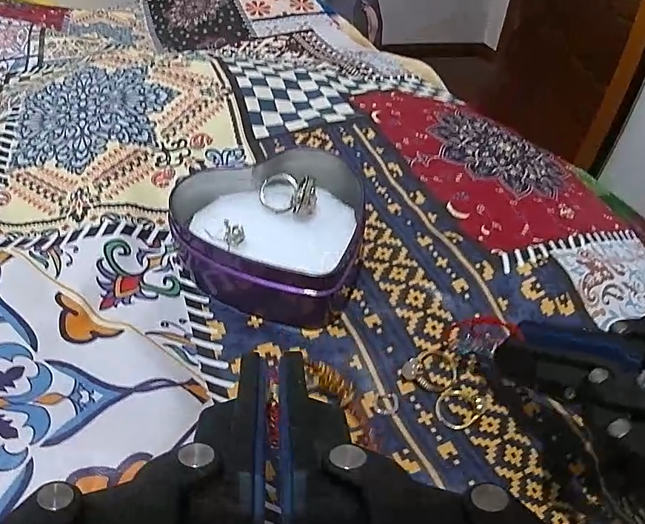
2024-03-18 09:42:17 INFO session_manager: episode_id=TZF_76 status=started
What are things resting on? A colorful patterned cloth
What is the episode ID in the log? The episode ID is TZF_76.
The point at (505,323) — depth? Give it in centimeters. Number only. 21.1
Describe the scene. An open heart-shaped tin with a white lining holds some silver-colored jewelry on a colorful patterned cloth. More rings and jewelry lie on the cloth nearby. Black gripper parts reach in from the bottom and right, and a brown door stands in the background.
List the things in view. Heart-shaped tin, rings, other jewelry, patterned cloth, black grippers
